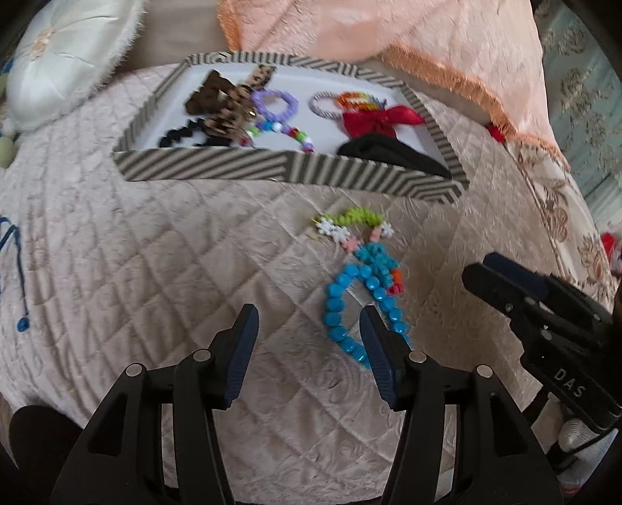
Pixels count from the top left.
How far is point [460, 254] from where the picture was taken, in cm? 19.6 centimetres
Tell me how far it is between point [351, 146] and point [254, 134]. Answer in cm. 9.2 centimetres
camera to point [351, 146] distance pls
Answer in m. 0.183 metres
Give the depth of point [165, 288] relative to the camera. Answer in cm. 13.4 centimetres
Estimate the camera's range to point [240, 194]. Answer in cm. 17.7 centimetres
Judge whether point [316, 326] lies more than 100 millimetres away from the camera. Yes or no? yes
